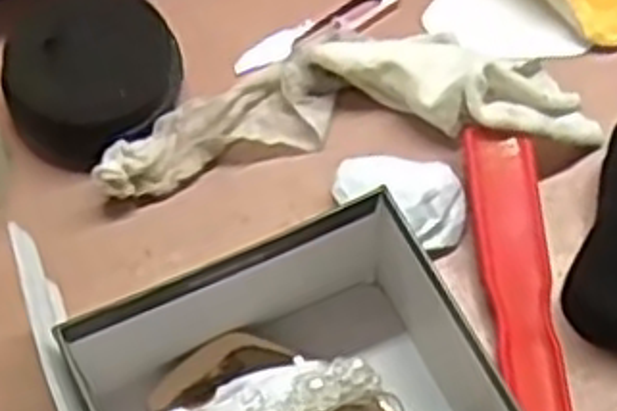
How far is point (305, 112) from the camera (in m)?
0.571
